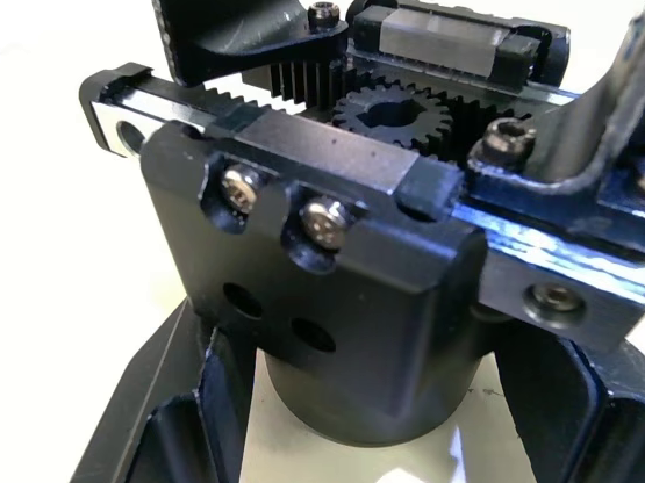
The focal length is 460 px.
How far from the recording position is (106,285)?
11.3 centimetres

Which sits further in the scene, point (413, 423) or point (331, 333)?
point (413, 423)

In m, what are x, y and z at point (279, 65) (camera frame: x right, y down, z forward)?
(-0.007, -0.030, 0.077)

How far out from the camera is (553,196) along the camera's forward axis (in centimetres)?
4.8

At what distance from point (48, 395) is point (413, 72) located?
0.095 metres

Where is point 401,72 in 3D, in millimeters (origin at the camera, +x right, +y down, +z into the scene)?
(13, -27, 72)

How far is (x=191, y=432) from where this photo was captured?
0.206 ft

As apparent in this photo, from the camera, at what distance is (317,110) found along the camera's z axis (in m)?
0.079

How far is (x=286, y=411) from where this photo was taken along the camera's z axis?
3.70 inches

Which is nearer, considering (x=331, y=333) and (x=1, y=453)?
(x=331, y=333)

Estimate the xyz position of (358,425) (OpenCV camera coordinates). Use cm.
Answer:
(0.6, 3.1, 7.6)

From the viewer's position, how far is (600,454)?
0.061 m

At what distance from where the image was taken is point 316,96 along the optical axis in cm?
7.9

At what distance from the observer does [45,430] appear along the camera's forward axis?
9.1 centimetres

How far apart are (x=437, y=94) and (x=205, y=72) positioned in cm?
3.4

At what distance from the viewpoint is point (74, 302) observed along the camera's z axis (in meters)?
0.110

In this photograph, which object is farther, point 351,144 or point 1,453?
point 1,453

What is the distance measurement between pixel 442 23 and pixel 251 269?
0.158 feet

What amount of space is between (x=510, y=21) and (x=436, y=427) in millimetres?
74

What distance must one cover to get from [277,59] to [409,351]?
4.8 centimetres

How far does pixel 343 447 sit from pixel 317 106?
6.5 centimetres
